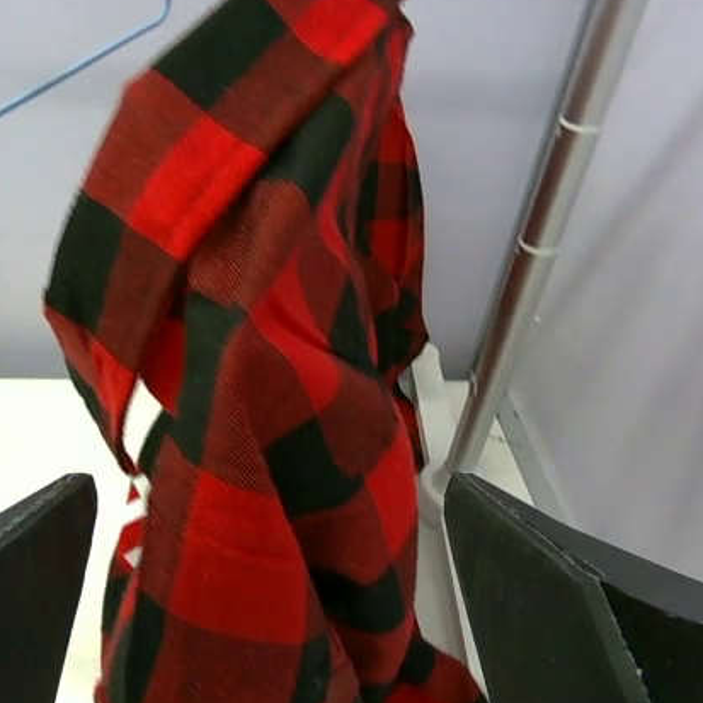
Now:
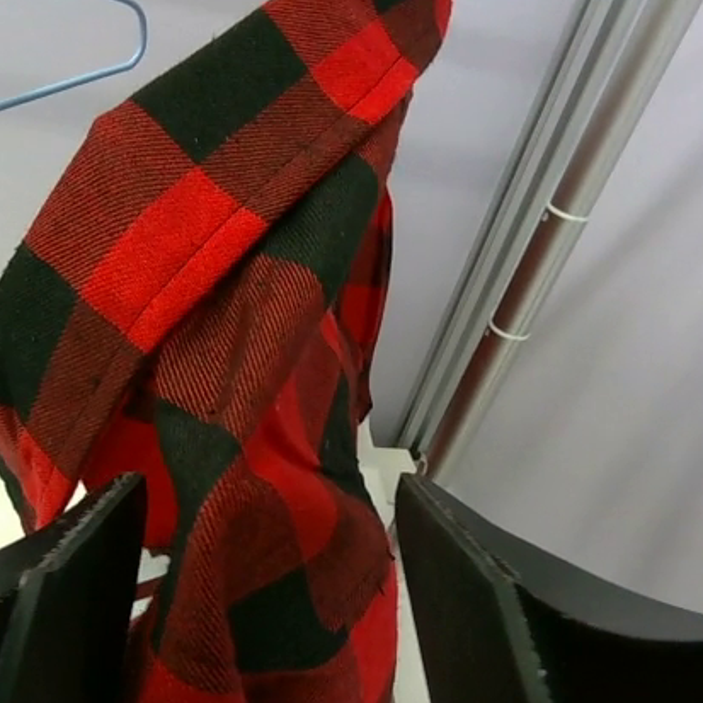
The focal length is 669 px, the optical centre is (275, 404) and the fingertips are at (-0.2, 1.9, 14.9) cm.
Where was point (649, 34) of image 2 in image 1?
out of view
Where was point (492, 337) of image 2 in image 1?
[523, 255]
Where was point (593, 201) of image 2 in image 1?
[604, 109]
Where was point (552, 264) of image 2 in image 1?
[570, 179]
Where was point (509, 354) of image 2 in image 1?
[541, 271]
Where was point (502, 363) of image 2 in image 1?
[535, 279]
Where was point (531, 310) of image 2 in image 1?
[557, 224]
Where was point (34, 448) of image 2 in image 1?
[104, 354]
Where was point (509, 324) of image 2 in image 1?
[537, 239]
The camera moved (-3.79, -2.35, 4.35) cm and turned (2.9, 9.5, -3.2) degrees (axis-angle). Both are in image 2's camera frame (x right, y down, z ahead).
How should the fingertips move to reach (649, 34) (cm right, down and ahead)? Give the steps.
Same point in image 1: out of view, so can't triangulate
Depth by eye ~ 27.4 cm
Right of the camera ~ 15.5 cm
Down from the camera ~ -15.4 cm
Offset = (right, down, depth) - fingertips = (15.5, -15.4, 27.4) - (-0.2, 1.9, 14.9) = (15.7, -17.3, 12.5) cm
If I closed now, would that point be between the fingertips? no
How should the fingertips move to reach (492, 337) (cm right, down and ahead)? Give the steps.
Same point in image 1: (523, 255)
Lens distortion: small
Corrected for the turn = (523, 255) rotated by (-2.9, -9.5, 3.2) degrees = (408, 306)
Parallax in x = 408 - 492 = -84 px
Pixels from centre = 408 - 275 = 133 px
Depth = (focal length * move right - pixels from centre * move ahead) / parallax = (669 * (-3.79) - 133 * 4.35) / (-84) = (-2535.51 - 578.55) / (-84) = -3114.06 / (-84) = 37.1 cm
Right of the camera = (x - centre x) * depth / focal length = (492 - 275) * 37.1 / 669 = 12.0 cm
Down from the camera = (y - centre y) * depth / focal length = (337 - 404) * 37.1 / 669 = -3.7 cm
Offset = (right, down, depth) - fingertips = (12.0, -3.7, 37.1) - (-0.2, 1.9, 14.9) = (12.2, -5.6, 22.2) cm
If I closed now, would that point be between the fingertips? no
